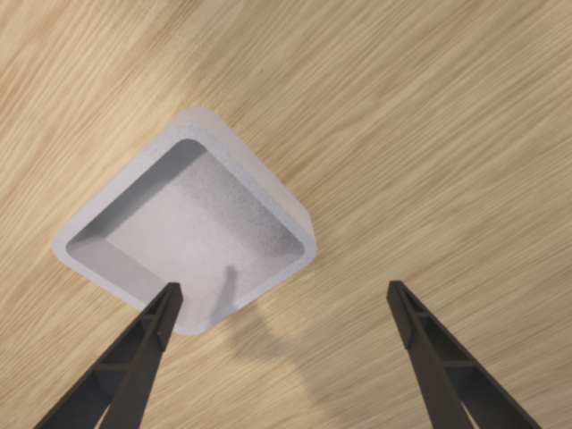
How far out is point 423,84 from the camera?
17.6cm

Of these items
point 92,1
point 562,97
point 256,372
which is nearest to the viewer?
point 92,1

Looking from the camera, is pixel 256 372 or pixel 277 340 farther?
pixel 256 372

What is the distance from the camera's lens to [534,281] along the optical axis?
0.26 metres

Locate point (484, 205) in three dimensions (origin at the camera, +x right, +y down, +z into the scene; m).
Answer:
(0.131, -0.006, 0.220)

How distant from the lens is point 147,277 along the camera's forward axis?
8.75 inches

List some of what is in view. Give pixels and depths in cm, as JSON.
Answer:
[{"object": "tray", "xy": [189, 224], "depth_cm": 21.0}]

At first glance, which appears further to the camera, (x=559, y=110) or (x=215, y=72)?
(x=559, y=110)

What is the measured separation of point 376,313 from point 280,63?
20.1 centimetres

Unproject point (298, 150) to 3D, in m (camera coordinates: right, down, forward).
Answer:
(0.007, -0.037, 0.192)

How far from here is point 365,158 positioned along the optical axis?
197 mm

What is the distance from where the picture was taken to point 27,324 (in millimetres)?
253

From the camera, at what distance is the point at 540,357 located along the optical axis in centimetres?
31.7

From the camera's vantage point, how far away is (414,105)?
0.597 ft

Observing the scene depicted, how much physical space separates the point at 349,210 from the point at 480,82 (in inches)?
3.93

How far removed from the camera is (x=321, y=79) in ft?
0.56

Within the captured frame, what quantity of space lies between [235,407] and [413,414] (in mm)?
191

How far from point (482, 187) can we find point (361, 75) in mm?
109
